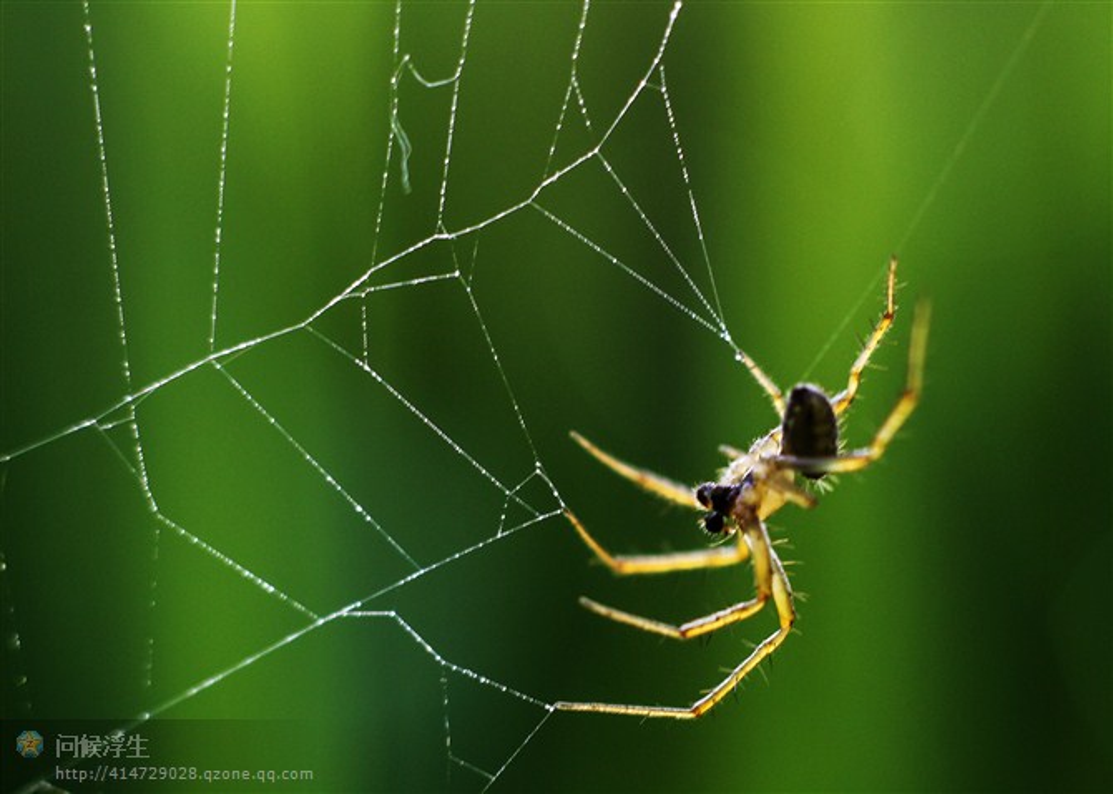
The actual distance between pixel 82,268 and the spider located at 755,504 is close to 0.029 meters.
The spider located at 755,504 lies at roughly 0.070 meters from the camera.
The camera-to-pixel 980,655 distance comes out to 0.075 meters.
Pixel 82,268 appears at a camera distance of 0.064 meters.
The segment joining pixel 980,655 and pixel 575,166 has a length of 0.029 meters.
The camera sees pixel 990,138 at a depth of 0.077 meters.
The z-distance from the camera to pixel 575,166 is 0.072 meters.
